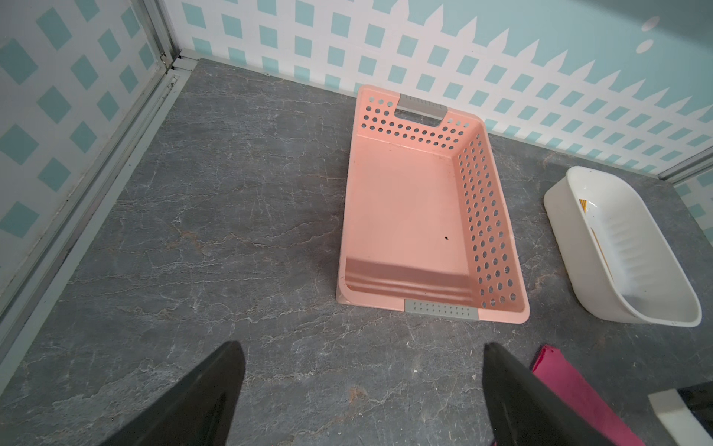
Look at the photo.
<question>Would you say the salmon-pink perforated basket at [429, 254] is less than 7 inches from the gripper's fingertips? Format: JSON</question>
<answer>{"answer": false}</answer>
